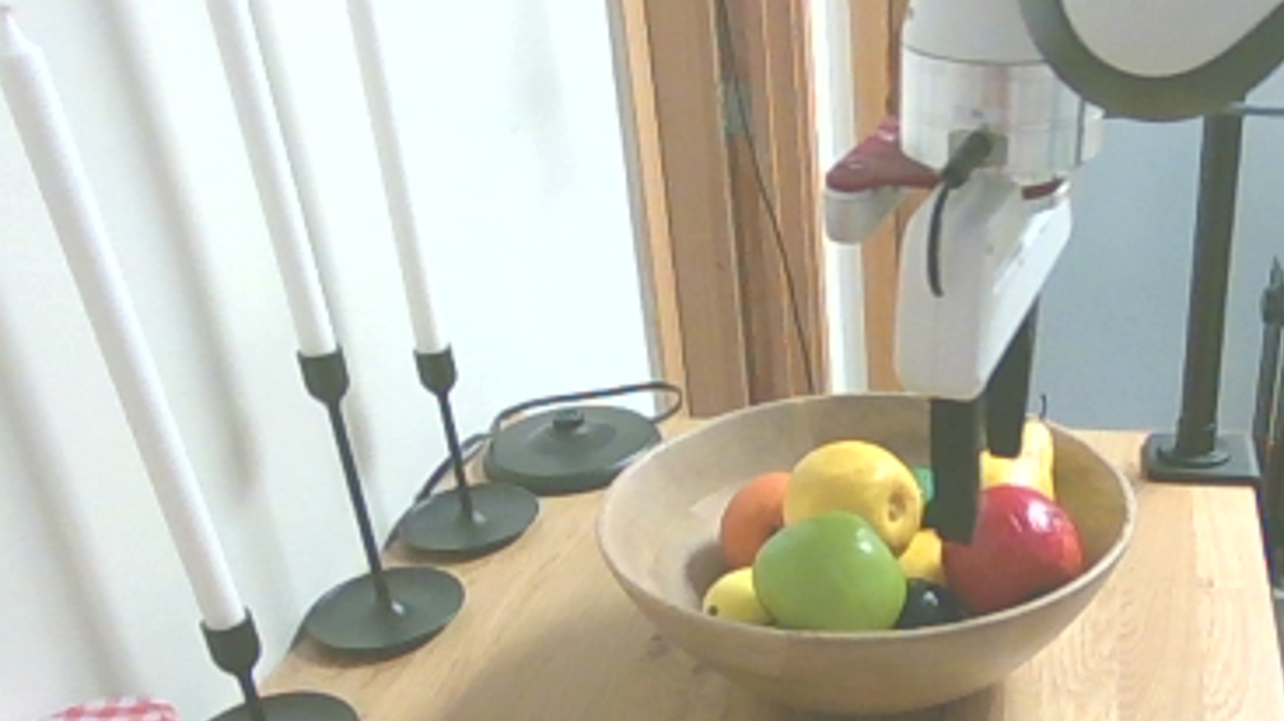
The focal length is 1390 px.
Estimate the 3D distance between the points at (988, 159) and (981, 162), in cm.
0.8
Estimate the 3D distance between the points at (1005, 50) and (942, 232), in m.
0.080
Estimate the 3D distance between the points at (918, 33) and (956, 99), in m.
0.032
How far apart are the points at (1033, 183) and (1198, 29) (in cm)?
16.2
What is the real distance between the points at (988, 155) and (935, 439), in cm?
13.0
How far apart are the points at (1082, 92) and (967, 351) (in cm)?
11.6
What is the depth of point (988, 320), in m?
0.572
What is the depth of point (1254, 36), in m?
0.435
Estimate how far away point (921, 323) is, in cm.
56.2
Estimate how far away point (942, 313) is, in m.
0.557
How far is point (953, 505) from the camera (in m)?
0.660
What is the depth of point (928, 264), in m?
0.544
